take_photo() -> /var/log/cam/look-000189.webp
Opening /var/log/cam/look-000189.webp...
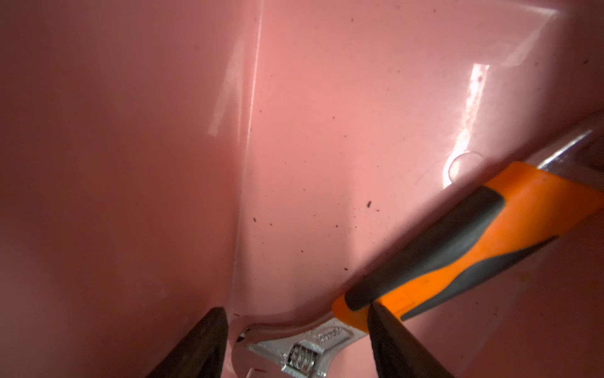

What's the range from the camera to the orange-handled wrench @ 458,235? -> 7.8cm.
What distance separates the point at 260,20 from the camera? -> It's 7.6cm away.
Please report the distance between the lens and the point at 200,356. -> About 7.0cm from the camera.
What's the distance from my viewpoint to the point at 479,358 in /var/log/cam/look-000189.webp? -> It's 10.5cm away.
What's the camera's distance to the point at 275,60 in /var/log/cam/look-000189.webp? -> The camera is 7.9cm from the point at 275,60 in /var/log/cam/look-000189.webp.
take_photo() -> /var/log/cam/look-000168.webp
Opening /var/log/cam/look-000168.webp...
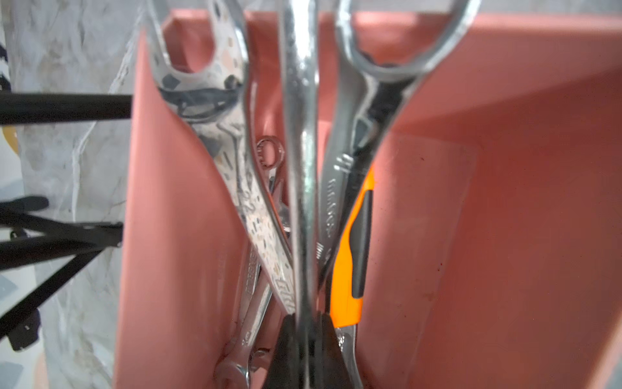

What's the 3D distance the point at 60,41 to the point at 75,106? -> About 20.4cm, straight-line.
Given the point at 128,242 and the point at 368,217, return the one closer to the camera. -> The point at 128,242 is closest.
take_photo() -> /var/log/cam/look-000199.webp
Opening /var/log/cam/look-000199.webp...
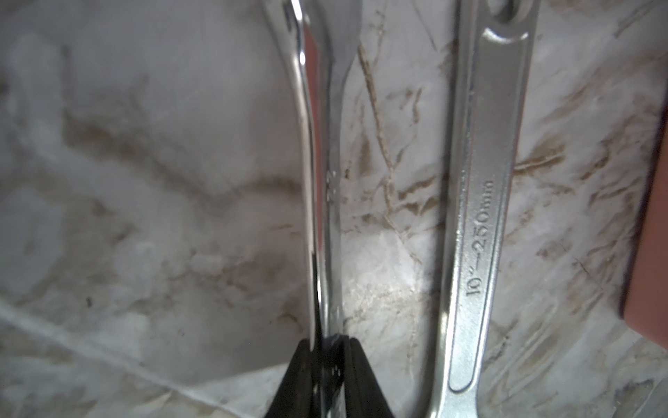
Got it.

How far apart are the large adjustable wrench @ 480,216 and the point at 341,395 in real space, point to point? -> approx 8.1cm
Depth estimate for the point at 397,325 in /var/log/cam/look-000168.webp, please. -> I'd say 13.8cm.
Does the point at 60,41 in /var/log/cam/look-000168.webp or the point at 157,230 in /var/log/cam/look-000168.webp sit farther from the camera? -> Farther: the point at 60,41 in /var/log/cam/look-000168.webp
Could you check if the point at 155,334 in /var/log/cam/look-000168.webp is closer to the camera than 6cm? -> No
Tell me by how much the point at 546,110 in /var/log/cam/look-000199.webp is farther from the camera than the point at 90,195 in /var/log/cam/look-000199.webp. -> Roughly 2.5cm.
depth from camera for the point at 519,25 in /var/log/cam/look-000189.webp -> It's 6.6cm away.
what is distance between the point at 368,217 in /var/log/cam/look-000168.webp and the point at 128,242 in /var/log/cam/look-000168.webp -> It comes to 11.4cm.
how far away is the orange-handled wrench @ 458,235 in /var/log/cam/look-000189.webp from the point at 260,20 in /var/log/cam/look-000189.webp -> Roughly 10.3cm in a straight line.
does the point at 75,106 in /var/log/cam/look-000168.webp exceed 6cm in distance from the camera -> Yes
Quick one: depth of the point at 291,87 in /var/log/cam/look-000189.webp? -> Close to 8.1cm.
